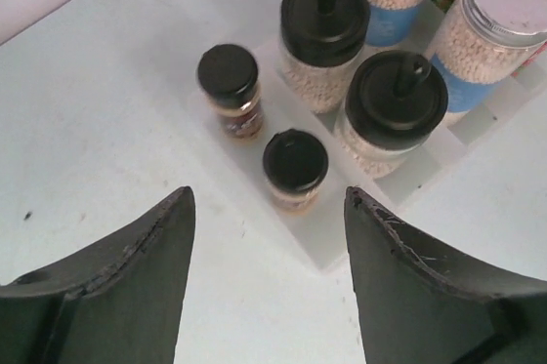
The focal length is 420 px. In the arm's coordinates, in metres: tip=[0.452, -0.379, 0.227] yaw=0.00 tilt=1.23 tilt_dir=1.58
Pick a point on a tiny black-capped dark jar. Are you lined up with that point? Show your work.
Tiny black-capped dark jar: at (296, 158)
Going straight down, the gripper lands at: (276, 254)
Error right in the picture ~ 0.014 m
Error up in the picture ~ 0.046 m
Picture right, in the arm's axes = (cos(yaw), sin(yaw)) = (cos(0.00), sin(0.00)) = (1.000, 0.000)
Picture up, in the arm's axes = (-sin(yaw), cos(yaw)) = (0.000, 1.000)
Move = error right * picture right + error up * picture up = 0.014 * (1.000, 0.000) + 0.046 * (0.000, 1.000) = (0.014, 0.046) m
Goal = tip + move = (0.452, -0.379) + (0.014, 0.046) = (0.466, -0.333) m
Distance to move = sqrt(0.014**2 + 0.046**2) = 0.048 m
Lined up (within 0.02 m)? 0.048 >= 0.02, so no
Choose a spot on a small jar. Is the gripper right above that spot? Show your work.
Small jar: at (324, 8)
Going straight down, the gripper lands at: (276, 254)
Error right in the picture ~ 0.034 m
Error up in the picture ~ 0.144 m
Picture right, in the arm's axes = (cos(yaw), sin(yaw)) = (cos(0.00), sin(0.00)) = (1.000, 0.000)
Picture up, in the arm's axes = (-sin(yaw), cos(yaw)) = (0.000, 1.000)
Move = error right * picture right + error up * picture up = 0.034 * (1.000, 0.000) + 0.144 * (0.000, 1.000) = (0.034, 0.144) m
Goal = tip + move = (0.452, -0.379) + (0.034, 0.144) = (0.486, -0.235) m
Distance to move = sqrt(0.034**2 + 0.144**2) = 0.148 m
Lined up (within 0.02 m)? 0.148 >= 0.02, so no
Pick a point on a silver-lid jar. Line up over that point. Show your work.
Silver-lid jar: at (511, 7)
Going straight down, the gripper lands at: (276, 254)
Error right in the picture ~ 0.136 m
Error up in the picture ~ 0.119 m
Picture right, in the arm's axes = (cos(yaw), sin(yaw)) = (cos(0.00), sin(0.00)) = (1.000, 0.000)
Picture up, in the arm's axes = (-sin(yaw), cos(yaw)) = (0.000, 1.000)
Move = error right * picture right + error up * picture up = 0.136 * (1.000, 0.000) + 0.119 * (0.000, 1.000) = (0.136, 0.119) m
Goal = tip + move = (0.452, -0.379) + (0.136, 0.119) = (0.588, -0.260) m
Distance to move = sqrt(0.136**2 + 0.119**2) = 0.181 m
Lined up to begin with (within 0.02 m)? 0.181 >= 0.02, so no
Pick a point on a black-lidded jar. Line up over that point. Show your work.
Black-lidded jar: at (394, 110)
Going straight down, the gripper lands at: (276, 254)
Error right in the picture ~ 0.075 m
Error up in the picture ~ 0.075 m
Picture right, in the arm's axes = (cos(yaw), sin(yaw)) = (cos(0.00), sin(0.00)) = (1.000, 0.000)
Picture up, in the arm's axes = (-sin(yaw), cos(yaw)) = (0.000, 1.000)
Move = error right * picture right + error up * picture up = 0.075 * (1.000, 0.000) + 0.075 * (0.000, 1.000) = (0.075, 0.075) m
Goal = tip + move = (0.452, -0.379) + (0.075, 0.075) = (0.527, -0.304) m
Distance to move = sqrt(0.075**2 + 0.075**2) = 0.106 m
Lined up to begin with (within 0.02 m)? 0.106 >= 0.02, so no
